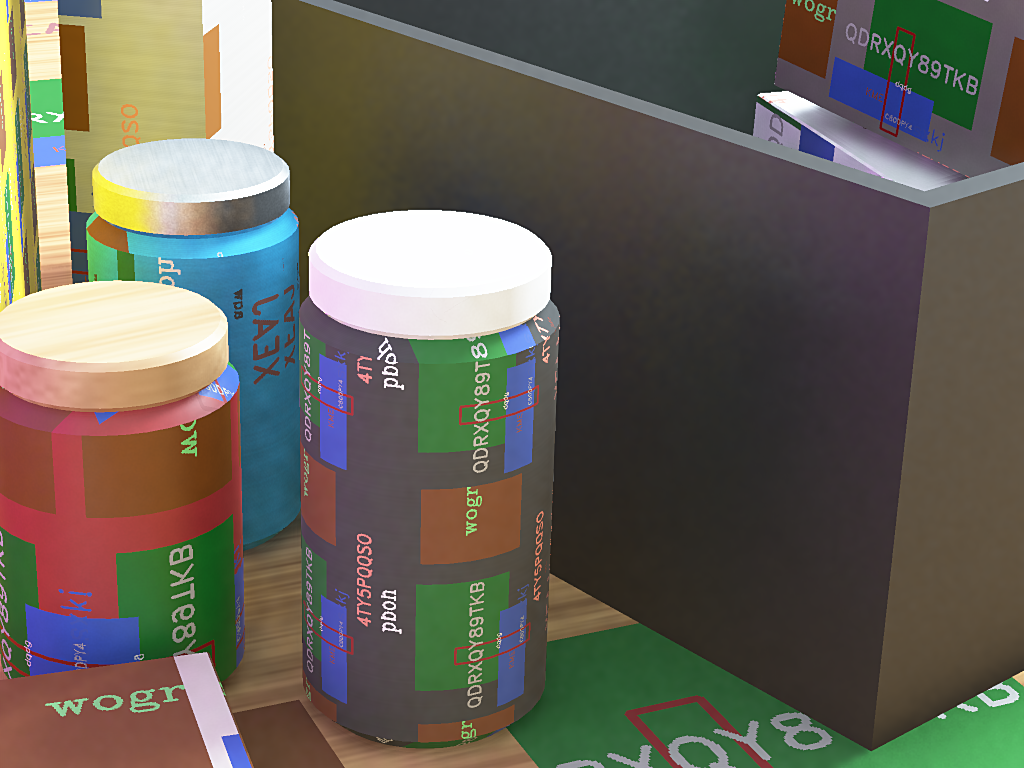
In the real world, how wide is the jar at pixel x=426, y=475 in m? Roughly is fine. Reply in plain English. About 0.07 m across.
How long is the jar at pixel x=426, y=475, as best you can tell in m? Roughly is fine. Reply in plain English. Somewhere around 0.16 m.
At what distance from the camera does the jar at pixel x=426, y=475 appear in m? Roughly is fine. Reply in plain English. Looks like 0.61 m.
